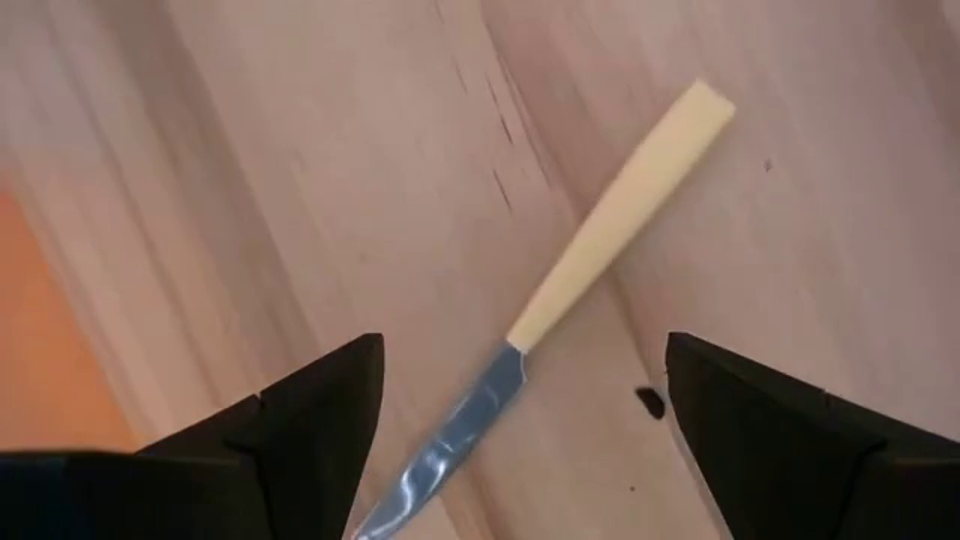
Which of the pale yellow handle at <665, 156> and the silver blade at <498, 384> is closer to the fingertips of the robot arm? The silver blade
